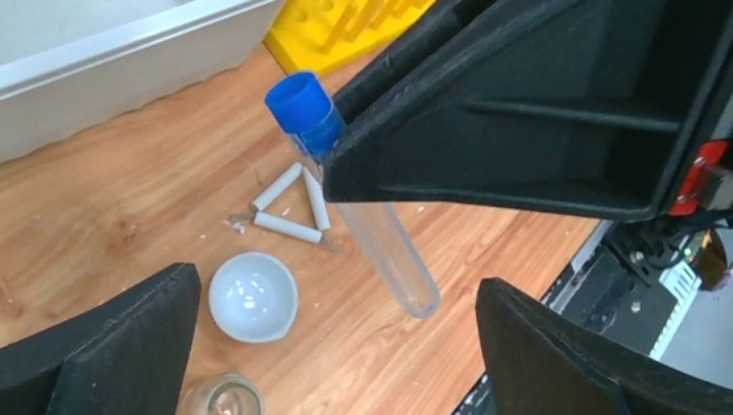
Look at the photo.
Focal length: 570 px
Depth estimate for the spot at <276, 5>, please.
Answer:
Somewhere near 0.392 meters.
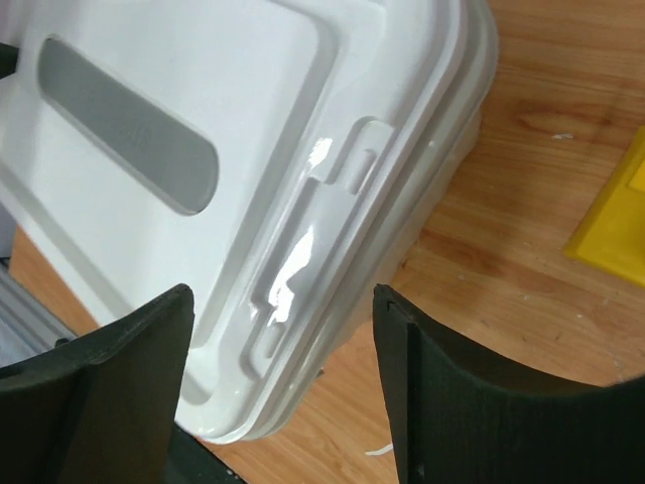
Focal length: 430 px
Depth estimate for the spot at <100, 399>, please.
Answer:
Somewhere near 0.078 meters.
